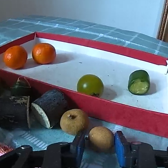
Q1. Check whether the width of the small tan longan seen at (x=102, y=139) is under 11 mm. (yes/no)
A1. No

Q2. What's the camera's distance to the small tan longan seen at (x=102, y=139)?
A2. 135 mm

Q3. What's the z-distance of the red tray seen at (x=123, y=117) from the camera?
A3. 185 mm

